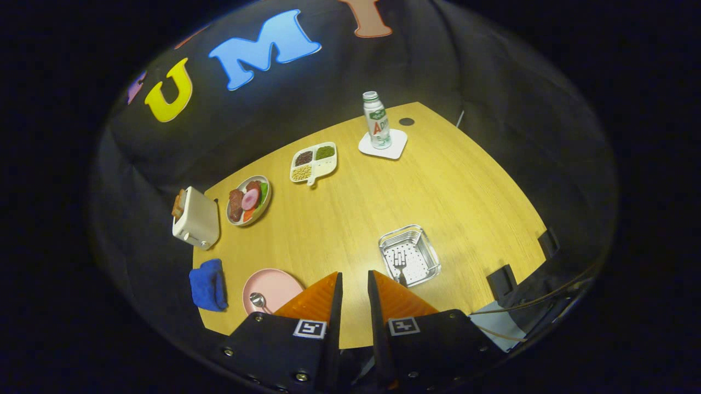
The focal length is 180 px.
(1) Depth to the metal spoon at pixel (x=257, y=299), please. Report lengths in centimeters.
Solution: 34.0 cm
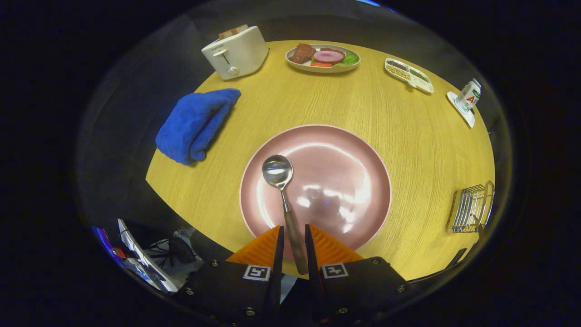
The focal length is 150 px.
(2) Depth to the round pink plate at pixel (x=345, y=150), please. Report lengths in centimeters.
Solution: 20.8 cm
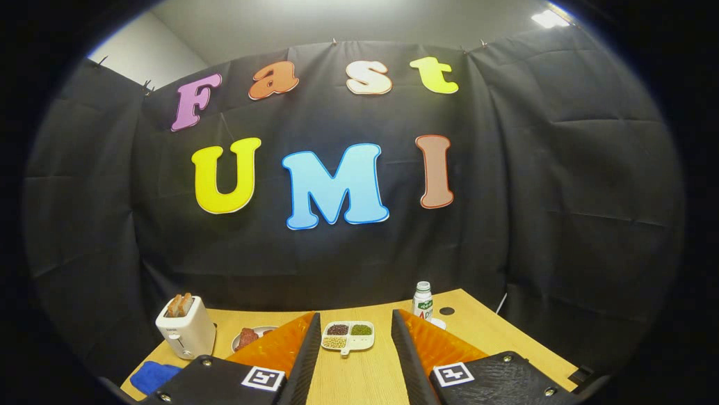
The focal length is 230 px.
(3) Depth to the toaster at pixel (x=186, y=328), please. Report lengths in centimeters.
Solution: 38.2 cm
